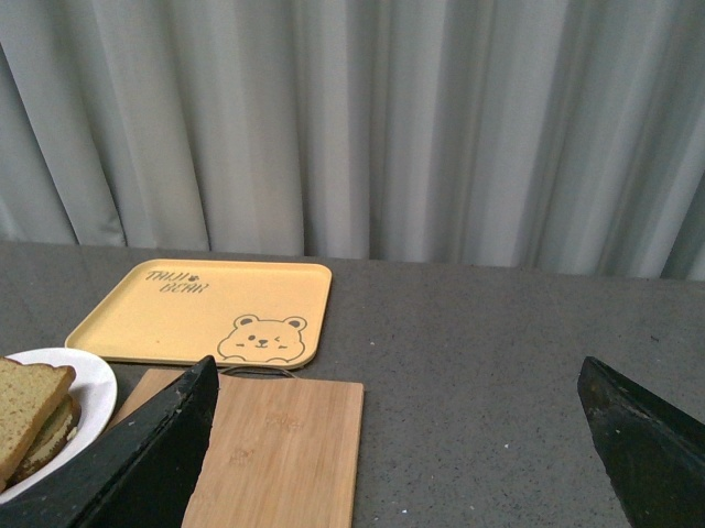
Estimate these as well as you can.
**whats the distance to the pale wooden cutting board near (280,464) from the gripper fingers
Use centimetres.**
31.9 centimetres.

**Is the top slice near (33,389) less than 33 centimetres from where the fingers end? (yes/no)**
No.

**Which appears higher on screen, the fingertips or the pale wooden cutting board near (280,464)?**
The fingertips.

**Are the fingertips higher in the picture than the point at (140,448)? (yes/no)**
Yes.

